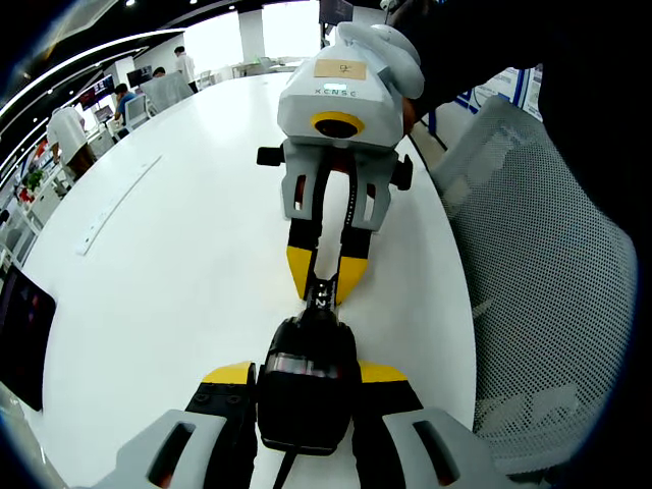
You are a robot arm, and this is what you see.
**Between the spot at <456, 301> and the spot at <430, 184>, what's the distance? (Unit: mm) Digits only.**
197

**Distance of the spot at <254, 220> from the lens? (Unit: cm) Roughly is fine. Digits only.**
25

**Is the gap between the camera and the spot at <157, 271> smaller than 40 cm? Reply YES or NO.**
YES.

